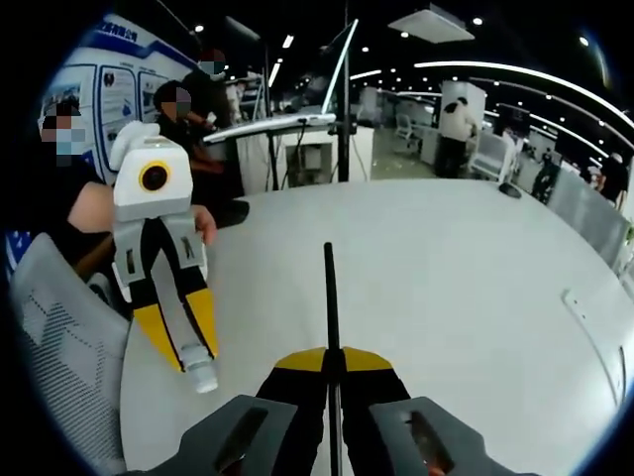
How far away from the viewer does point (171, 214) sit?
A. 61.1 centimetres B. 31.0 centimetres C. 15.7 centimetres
C

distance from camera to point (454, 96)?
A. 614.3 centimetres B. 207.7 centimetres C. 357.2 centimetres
C

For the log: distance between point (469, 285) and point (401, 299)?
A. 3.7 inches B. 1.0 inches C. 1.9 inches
A

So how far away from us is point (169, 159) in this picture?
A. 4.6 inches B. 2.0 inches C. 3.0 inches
A

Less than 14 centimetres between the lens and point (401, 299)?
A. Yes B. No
B

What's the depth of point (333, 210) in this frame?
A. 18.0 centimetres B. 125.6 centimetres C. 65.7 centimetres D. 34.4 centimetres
D

